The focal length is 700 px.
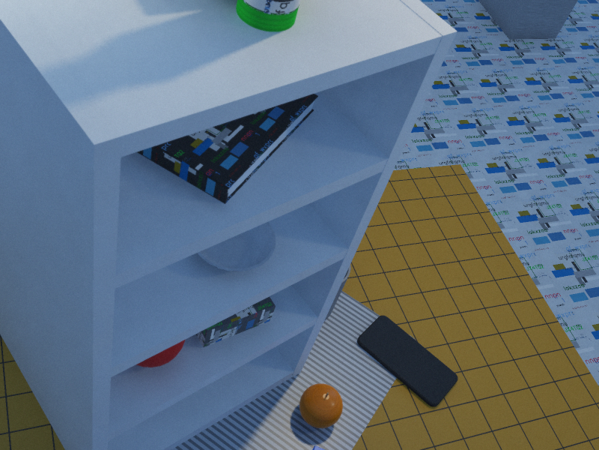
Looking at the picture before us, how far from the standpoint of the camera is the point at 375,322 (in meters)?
1.09

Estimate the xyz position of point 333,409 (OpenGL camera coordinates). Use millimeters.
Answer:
(46, -246, -935)

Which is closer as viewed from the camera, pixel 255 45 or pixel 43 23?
pixel 43 23

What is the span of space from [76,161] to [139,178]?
14.8 centimetres

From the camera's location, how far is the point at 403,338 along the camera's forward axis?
1087 mm

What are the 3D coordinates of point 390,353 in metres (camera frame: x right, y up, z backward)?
(0.138, -0.195, -1.063)

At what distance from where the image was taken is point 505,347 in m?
1.13

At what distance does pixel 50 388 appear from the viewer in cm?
79.9

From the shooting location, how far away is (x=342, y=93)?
2.292 ft

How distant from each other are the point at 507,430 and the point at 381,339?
226mm

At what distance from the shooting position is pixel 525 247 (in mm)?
2416

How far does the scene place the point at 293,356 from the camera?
0.98 meters

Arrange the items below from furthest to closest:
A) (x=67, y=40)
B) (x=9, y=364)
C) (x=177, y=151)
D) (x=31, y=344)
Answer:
(x=9, y=364), (x=31, y=344), (x=177, y=151), (x=67, y=40)

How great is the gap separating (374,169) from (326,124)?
0.215ft

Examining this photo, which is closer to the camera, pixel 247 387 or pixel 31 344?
pixel 31 344

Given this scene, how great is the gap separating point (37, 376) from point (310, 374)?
0.38 m

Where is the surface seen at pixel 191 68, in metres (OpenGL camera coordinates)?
(-0.074, 0.106, -0.475)

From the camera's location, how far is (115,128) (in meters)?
0.42

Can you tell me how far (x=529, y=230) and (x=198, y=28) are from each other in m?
2.17

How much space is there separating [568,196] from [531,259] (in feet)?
1.38

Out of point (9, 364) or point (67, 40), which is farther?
point (9, 364)

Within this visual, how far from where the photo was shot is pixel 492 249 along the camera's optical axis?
127.0 centimetres

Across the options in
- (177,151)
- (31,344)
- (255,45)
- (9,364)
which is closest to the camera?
(255,45)
